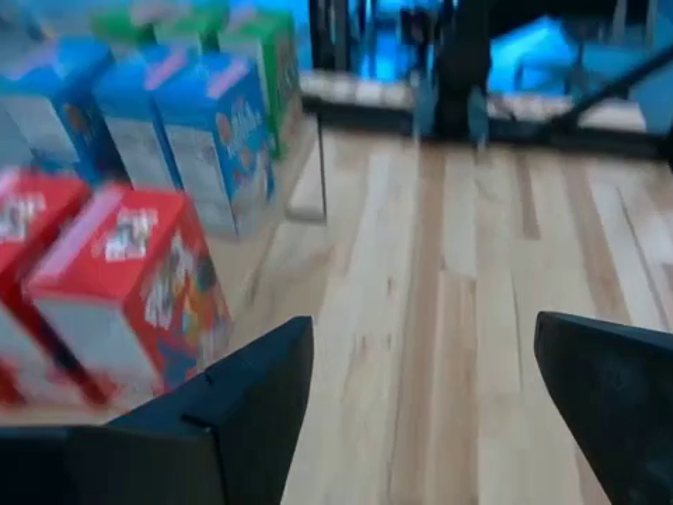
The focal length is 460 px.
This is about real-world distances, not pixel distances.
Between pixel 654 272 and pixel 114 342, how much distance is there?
1.962 ft

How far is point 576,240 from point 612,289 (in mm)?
87

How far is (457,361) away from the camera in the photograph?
1.515 feet

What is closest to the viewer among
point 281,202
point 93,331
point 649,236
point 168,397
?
point 168,397

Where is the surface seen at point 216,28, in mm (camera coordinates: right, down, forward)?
(-101, -190, 396)

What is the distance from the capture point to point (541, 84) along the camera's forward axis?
7.605 ft

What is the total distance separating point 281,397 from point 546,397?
1.388ft

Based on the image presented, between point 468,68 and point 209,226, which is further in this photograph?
point 468,68

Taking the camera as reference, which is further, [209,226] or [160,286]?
[209,226]

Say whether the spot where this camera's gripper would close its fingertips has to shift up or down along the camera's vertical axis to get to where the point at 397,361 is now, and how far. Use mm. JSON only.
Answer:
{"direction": "down", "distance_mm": 92}

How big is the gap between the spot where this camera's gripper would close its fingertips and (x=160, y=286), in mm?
147

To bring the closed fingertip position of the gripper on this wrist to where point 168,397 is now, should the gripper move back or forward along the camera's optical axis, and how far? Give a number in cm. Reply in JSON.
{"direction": "back", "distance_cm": 3.7}

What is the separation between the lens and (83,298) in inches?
7.50

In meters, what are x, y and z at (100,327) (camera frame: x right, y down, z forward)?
(-0.100, 0.032, 0.203)

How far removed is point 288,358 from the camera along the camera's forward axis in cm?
8.8

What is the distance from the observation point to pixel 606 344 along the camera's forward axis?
0.074 m

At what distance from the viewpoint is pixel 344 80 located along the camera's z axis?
897mm

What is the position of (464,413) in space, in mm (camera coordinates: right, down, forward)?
(123, 154, 422)

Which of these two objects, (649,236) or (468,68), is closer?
(649,236)

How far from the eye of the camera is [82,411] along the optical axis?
0.279m

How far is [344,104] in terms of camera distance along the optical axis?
2.655 ft

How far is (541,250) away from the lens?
0.570 metres

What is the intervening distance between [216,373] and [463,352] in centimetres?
42.8

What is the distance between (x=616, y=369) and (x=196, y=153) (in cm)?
31.1

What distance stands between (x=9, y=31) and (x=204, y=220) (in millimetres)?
3668

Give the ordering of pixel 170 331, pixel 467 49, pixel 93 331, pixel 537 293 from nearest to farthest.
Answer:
1. pixel 93 331
2. pixel 170 331
3. pixel 537 293
4. pixel 467 49

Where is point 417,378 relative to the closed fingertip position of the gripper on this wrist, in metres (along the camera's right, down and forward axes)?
(0.060, 0.106, 0.342)
